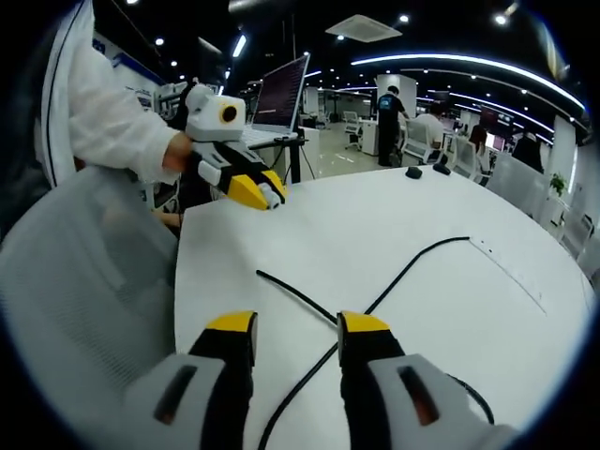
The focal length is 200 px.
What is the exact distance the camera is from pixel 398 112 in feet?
9.198

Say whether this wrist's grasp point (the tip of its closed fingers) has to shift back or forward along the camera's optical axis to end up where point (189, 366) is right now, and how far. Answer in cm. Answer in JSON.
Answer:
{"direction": "back", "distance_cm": 7.6}

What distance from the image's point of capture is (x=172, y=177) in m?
0.271

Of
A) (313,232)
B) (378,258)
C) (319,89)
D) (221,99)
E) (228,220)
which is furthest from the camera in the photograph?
(319,89)

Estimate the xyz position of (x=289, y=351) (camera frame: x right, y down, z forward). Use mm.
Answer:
(-13, 140, 190)

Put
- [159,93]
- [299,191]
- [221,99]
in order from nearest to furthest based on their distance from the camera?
[221,99] → [299,191] → [159,93]

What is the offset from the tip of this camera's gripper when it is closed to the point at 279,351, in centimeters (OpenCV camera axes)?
(-2.7, 7.9, 6.4)

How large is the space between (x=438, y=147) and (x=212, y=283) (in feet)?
9.419

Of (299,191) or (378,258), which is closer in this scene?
(378,258)

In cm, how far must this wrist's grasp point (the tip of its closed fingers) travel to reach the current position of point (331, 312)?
12.3

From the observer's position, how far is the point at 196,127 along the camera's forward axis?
0.202 metres

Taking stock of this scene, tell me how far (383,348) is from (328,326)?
0.164m

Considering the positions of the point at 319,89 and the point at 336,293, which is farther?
the point at 319,89

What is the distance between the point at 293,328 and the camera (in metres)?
0.216

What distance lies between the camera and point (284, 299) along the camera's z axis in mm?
253

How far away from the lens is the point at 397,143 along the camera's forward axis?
3209 millimetres

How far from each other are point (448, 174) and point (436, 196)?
38.0cm

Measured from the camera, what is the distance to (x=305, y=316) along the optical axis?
230 millimetres

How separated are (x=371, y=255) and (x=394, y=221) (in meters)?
0.137

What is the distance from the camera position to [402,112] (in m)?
2.793

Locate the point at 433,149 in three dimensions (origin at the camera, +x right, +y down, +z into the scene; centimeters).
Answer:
(175.8, -100.9, 203.6)

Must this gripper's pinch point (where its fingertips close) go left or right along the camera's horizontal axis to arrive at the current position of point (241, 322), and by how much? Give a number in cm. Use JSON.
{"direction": "left", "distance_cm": 3.4}

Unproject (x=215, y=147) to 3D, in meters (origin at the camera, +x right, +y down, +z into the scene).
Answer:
(-0.115, -0.105, 0.234)

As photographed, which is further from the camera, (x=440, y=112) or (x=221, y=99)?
(x=440, y=112)

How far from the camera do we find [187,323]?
0.210m

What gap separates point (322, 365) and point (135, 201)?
1.331 feet

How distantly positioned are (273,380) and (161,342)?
16.6 centimetres
